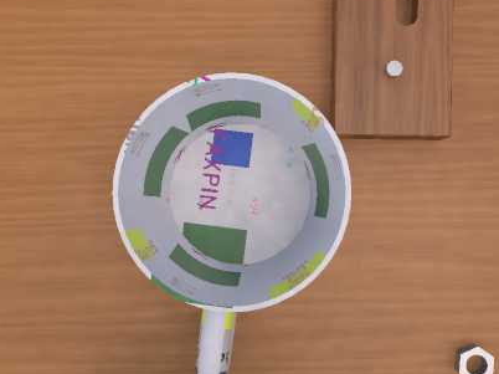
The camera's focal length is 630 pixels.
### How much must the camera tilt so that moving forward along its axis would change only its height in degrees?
2 degrees

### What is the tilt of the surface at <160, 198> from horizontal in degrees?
81 degrees

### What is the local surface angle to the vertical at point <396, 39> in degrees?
90 degrees

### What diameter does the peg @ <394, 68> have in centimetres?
0.6 cm

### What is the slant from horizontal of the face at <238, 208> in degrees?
0 degrees

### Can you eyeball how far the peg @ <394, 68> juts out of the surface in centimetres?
0.6 cm

